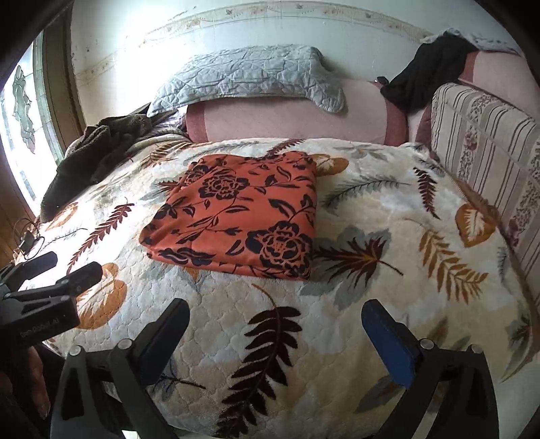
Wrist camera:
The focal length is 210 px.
So how far away from us is point <173, 232> in this picture?
Roughly 10.5 inches.

Point <204, 128> or point <402, 317>, which one's closer?
Point <402, 317>.

Is point <226, 79> further away from the camera than point <146, 315>? Answer yes or no.
Yes.

What's the range from the camera to point <122, 108>?
Roughly 30.9 inches.

Where along the depth axis is point <308, 189>, counting from the camera?
Roughly 12.4 inches.

If I drew a straight line from point <204, 128> to point <146, 315>, how long would it be?
Roughly 25.7 inches.

